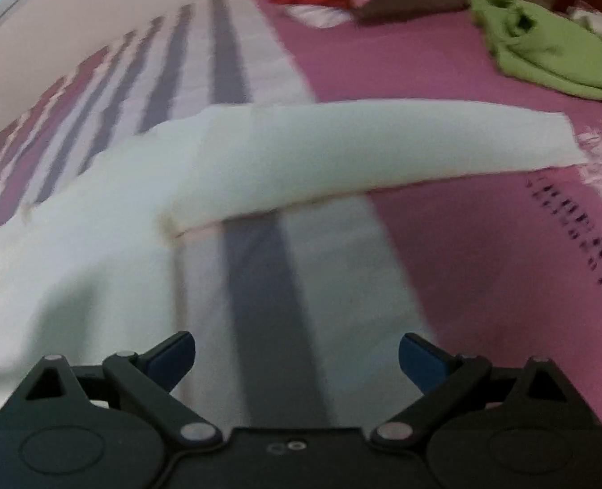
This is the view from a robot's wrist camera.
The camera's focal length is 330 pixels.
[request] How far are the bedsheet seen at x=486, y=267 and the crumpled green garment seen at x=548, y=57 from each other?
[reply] 29 cm
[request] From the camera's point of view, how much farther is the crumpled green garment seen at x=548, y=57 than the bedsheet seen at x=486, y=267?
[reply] 7 cm
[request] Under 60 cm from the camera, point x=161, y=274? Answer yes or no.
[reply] yes
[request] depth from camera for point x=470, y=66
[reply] 31 cm
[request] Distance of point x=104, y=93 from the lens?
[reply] 54 cm
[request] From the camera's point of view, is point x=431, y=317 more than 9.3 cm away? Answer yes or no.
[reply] yes
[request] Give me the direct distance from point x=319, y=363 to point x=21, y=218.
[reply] 45 cm
